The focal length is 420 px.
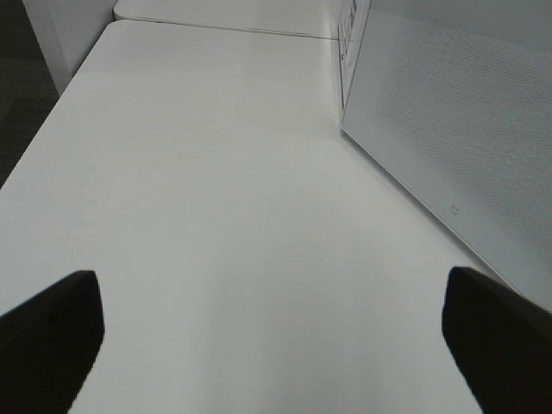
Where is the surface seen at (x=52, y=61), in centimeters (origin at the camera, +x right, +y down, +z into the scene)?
(-28.9, -16.5, 56.0)

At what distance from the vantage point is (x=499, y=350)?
0.318 ft

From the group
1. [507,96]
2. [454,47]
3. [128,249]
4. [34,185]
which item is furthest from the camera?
[34,185]

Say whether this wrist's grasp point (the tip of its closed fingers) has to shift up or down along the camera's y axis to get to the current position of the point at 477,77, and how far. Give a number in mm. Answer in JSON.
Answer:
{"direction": "up", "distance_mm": 113}

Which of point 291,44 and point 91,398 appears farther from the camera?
point 291,44

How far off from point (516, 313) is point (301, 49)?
579 millimetres

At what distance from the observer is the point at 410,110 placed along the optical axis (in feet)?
1.29

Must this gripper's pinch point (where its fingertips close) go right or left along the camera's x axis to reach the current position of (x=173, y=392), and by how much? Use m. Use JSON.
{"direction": "left", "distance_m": 0.072}

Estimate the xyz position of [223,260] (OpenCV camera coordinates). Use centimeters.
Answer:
(-4.5, 6.4, 38.1)

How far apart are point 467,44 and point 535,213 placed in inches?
5.17

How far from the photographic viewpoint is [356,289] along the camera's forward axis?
371 millimetres

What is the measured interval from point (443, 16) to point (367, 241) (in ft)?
0.66

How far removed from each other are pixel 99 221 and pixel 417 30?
33.0cm

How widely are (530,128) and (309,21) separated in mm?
460

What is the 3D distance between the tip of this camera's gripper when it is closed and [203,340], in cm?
23.5

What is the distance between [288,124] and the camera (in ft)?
1.68

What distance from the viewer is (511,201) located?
1.038 feet

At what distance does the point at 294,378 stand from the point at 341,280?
9.3cm

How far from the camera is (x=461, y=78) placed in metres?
0.33

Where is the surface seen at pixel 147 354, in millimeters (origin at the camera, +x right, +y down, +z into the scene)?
(-95, 126, 323)

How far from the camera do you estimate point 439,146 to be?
1.214 ft

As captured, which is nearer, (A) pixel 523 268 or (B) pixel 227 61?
(A) pixel 523 268

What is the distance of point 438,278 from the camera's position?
383 mm

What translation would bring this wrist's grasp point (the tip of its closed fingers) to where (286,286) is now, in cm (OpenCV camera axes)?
(1.1, 5.3, 24.7)

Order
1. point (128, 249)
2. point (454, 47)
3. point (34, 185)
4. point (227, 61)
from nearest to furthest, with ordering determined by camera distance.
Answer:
1. point (454, 47)
2. point (128, 249)
3. point (34, 185)
4. point (227, 61)

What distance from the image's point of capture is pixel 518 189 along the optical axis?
1.014 ft

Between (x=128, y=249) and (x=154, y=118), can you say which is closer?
(x=128, y=249)
